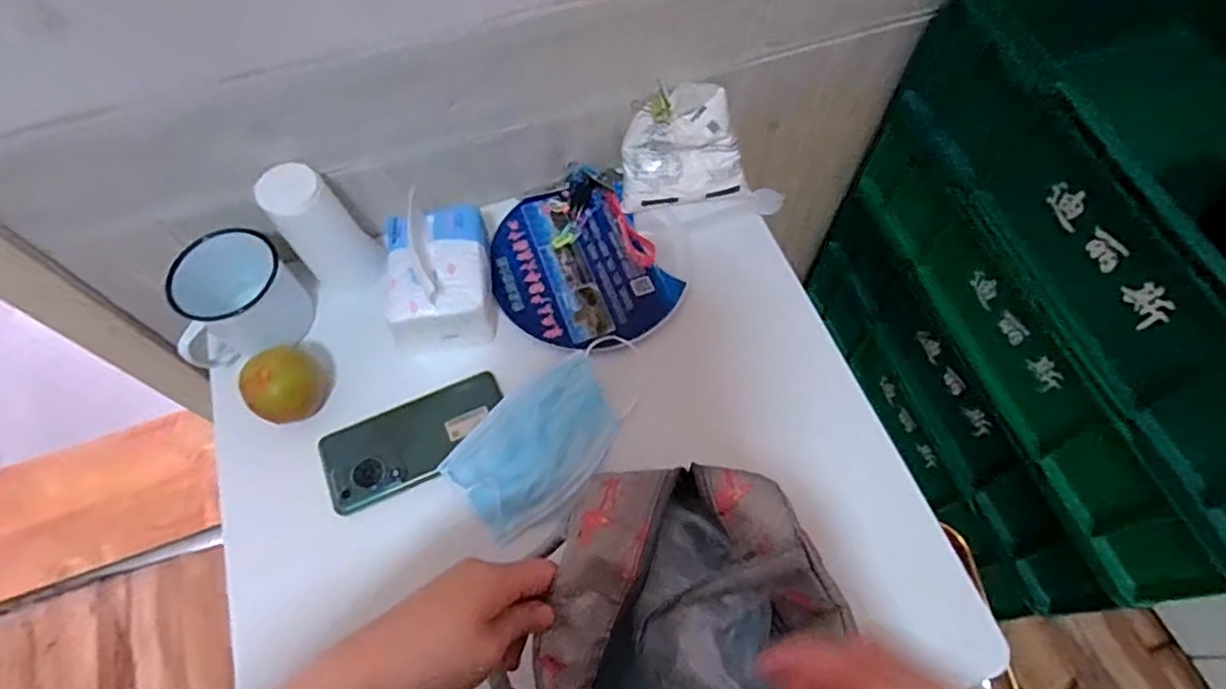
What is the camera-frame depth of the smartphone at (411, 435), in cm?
58.9
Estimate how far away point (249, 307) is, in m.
0.578
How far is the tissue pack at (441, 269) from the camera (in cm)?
62.1
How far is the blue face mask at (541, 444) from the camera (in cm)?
58.2
